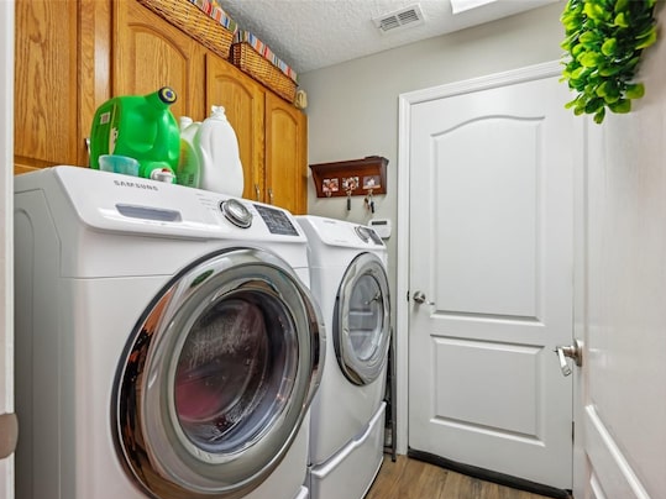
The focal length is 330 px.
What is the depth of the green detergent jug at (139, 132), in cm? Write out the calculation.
Endpoints: (87, 140), (180, 140)
True size ≈ 27.2 cm
Size in the image = 180 − 87 = 93 px
Depth = focal length × true size / size in the image = 330 × 27.2 / 93 = 96.5 cm
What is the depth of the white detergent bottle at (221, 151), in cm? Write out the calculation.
Endpoints: (219, 106), (222, 194)
True size ≈ 30.0 cm
Size in the image = √((222 − 219)² + (194 − 106)²) = 88 px
Depth = focal length × true size / size in the image = 330 × 30.0 / 88 = 112.5 cm
